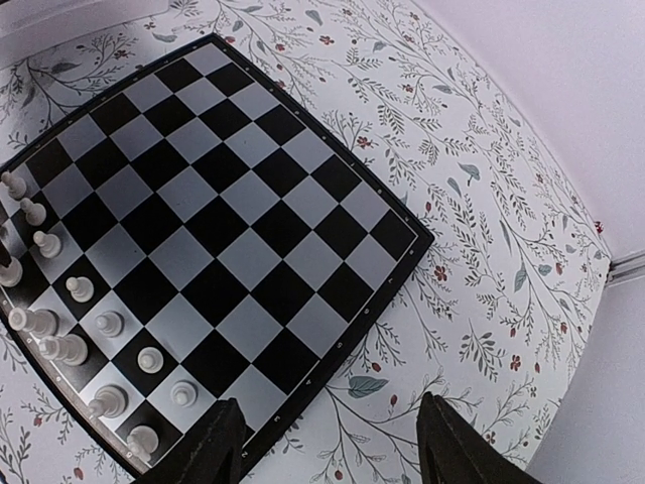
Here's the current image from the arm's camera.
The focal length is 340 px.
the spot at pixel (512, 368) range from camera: 28.8 cm
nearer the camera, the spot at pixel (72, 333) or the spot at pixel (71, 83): The spot at pixel (72, 333)
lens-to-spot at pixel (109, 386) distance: 16.4 cm
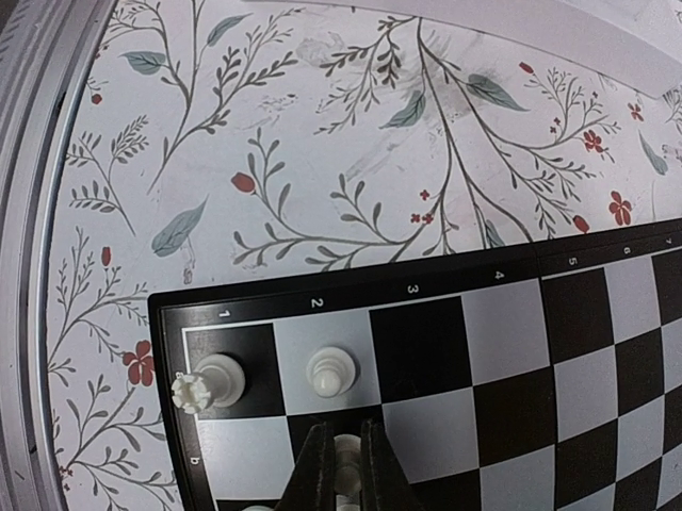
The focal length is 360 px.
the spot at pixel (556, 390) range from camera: 11.1 cm
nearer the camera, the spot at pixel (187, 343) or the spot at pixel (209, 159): The spot at pixel (187, 343)
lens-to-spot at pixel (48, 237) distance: 13.7 cm
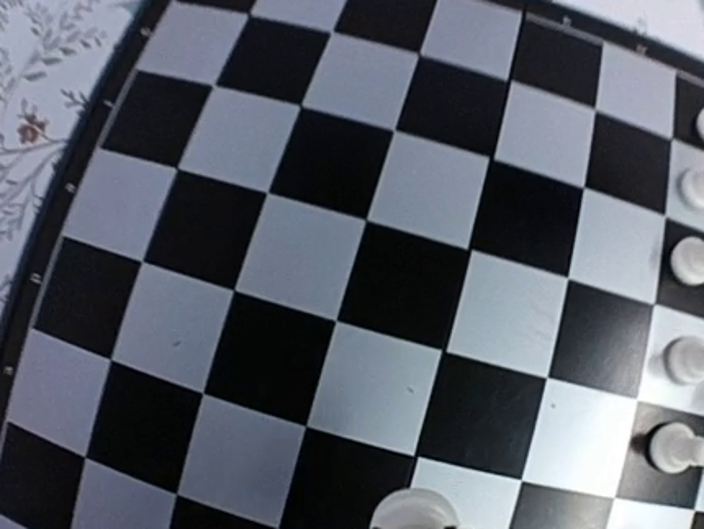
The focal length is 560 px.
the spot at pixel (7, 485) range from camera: 15.0 cm
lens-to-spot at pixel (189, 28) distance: 18.5 cm
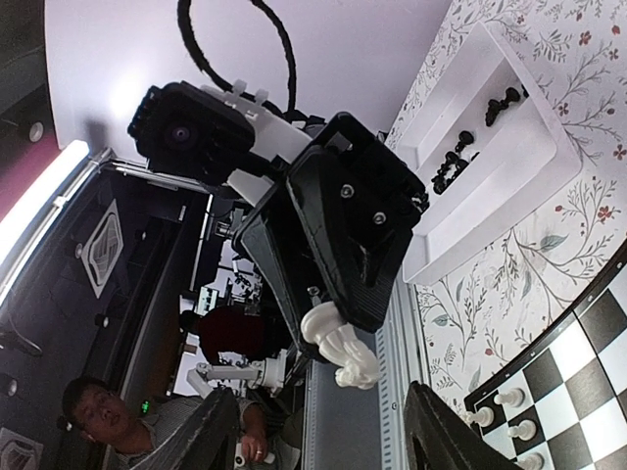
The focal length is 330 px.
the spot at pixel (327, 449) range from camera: 58.3 cm
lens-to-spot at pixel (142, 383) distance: 324.0 cm
